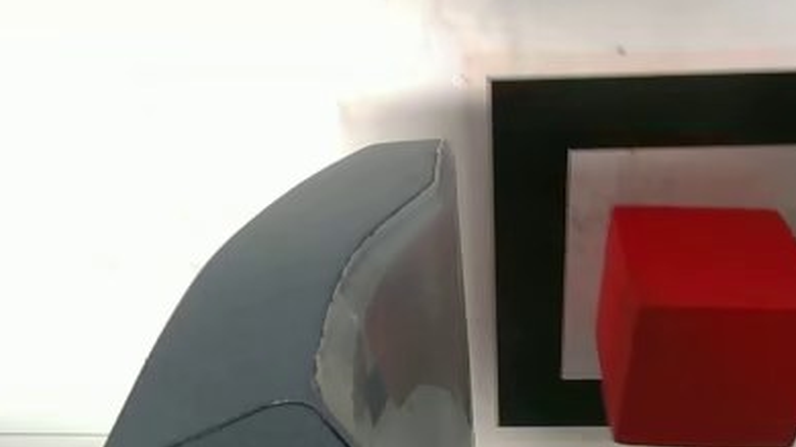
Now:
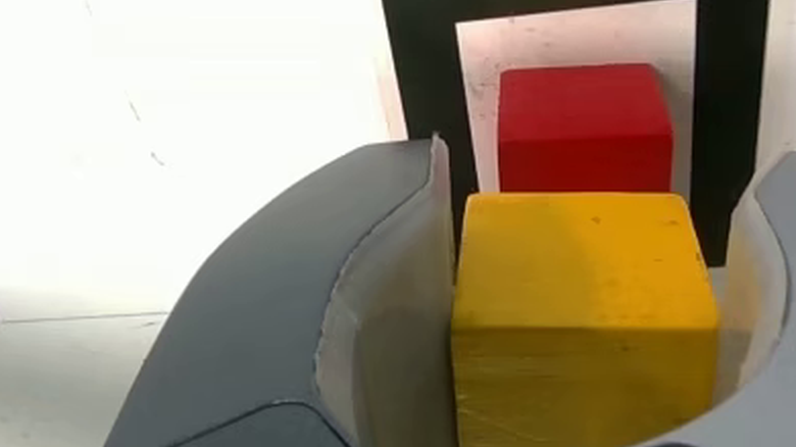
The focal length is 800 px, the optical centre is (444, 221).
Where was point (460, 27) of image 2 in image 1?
[573, 155]
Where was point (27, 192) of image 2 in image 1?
[34, 296]
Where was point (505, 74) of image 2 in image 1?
[615, 210]
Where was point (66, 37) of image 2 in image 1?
[110, 130]
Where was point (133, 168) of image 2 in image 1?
[167, 278]
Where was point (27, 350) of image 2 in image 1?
out of view
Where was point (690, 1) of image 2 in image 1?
out of view
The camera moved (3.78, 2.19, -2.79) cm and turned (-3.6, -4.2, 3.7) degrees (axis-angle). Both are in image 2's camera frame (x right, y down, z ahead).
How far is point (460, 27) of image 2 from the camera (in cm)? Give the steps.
In image 1: (573, 155)
Lens distortion: small
With the camera's turn undone = (573, 155) rotated by (3.6, 4.2, -3.7) degrees = (629, 92)
Parallax in x = 629 - 460 = 169 px
Pixels from centre = 629 - 444 = 185 px
Depth = (focal length × move right - pixels from centre × move ahead) / parallax = (800 × 3.78 - 185 × (-2.79)) / 169 = (3024 - (-516.15)) / 169 = 3540.15 / 169 = 20.9 cm
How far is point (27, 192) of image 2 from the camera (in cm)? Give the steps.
In image 1: (34, 296)
Lens distortion: small
With the camera's turn undone = (34, 296) rotated by (3.6, 4.2, -3.7) degrees = (111, 267)
Parallax in x = 111 - 27 = 84 px
Pixels from centre = 111 - 444 = -333 px
Depth = (focal length × move right - pixels from centre × move ahead) / parallax = (800 × 3.78 - (-333) × (-2.79)) / 84 = (3024 - 929.07) / 84 = 2094.93 / 84 = 24.9 cm
